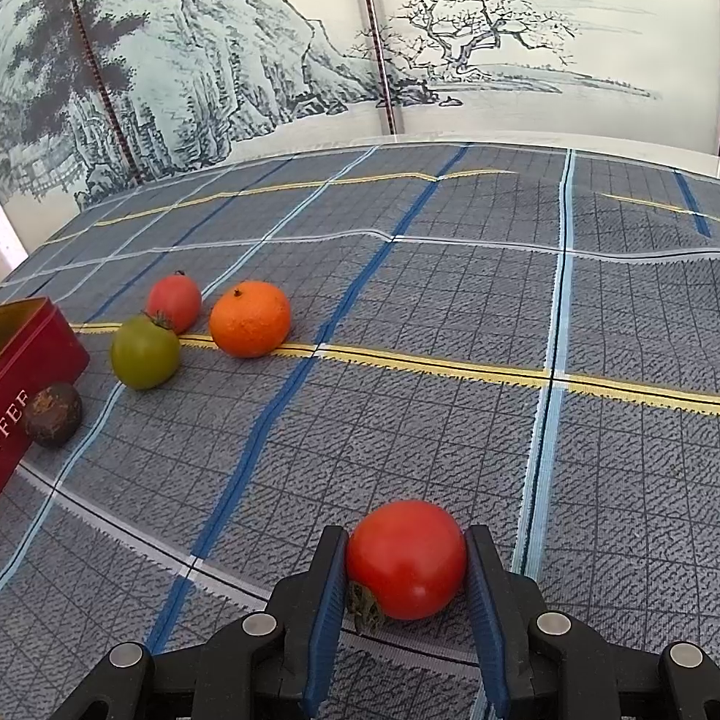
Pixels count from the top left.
Q1. Suppose the orange near (248, 323) stays put and the red tomato near (407, 551) is blown away from it. Would the red tomato near (407, 551) drift to the right in the photo?
A1. yes

Q2. To set a cup down right next to the orange near (248, 323), which side of the image should it go on, right or left?
A2. left

Q3. Does the red tomato near (407, 551) fall short of being as far from the camera as the orange near (248, 323)?
A3. yes

